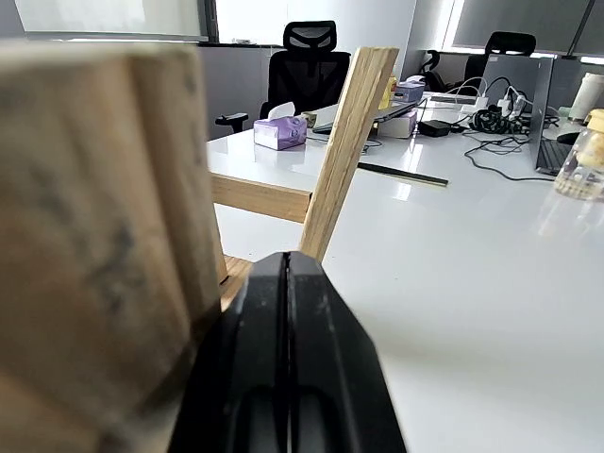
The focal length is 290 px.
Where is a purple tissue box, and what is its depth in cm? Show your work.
Position in the image: (281, 132)
Endpoints: (253, 135), (306, 131)
Size in the image = sqrt((306 - 253)^2 + (135 - 131)^2) = 53 px
Physical size: about 14.2 cm
Depth = focal length * physical size / size in the image = 290 * 14.2 / 53 = 77.7 cm
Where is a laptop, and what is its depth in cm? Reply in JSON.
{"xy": [548, 153], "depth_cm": 74.0}
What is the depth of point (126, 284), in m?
0.057
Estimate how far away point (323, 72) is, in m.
1.629
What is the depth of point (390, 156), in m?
0.736
